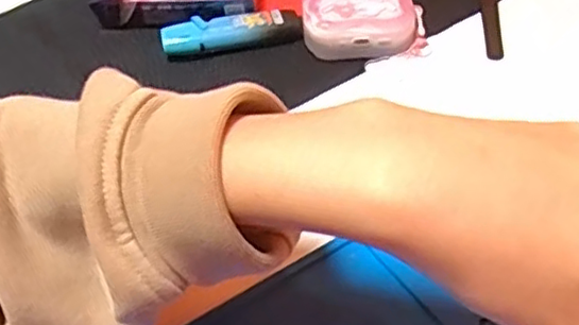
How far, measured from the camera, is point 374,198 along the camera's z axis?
19.8 centimetres

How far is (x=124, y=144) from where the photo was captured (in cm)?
22.8

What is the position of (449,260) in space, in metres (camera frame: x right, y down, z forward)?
(0.045, 0.028, 0.201)

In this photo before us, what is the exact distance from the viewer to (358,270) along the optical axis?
313 millimetres

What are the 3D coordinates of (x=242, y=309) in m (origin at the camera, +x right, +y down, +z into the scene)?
(-0.020, 0.063, 0.306)

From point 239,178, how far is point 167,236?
3.2 cm

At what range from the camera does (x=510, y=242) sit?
199 millimetres

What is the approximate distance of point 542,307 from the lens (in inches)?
8.10

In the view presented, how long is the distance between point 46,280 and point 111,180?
0.058 metres

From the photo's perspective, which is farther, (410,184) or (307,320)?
(307,320)

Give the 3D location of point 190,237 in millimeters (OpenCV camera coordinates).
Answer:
(-31, 24, 224)

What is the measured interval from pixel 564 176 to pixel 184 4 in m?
0.288

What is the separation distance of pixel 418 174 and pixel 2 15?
0.380 metres

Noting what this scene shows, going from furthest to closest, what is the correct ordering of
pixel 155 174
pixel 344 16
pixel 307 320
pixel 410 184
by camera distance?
pixel 344 16, pixel 307 320, pixel 155 174, pixel 410 184

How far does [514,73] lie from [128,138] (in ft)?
0.848

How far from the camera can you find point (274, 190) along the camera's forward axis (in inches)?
8.25

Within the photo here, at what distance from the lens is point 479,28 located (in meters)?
0.435

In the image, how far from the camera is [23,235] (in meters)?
0.254

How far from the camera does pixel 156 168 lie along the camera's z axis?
0.728 feet

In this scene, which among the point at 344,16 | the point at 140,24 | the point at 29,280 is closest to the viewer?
the point at 29,280

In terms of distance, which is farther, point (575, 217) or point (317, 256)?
point (317, 256)

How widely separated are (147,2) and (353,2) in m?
0.127
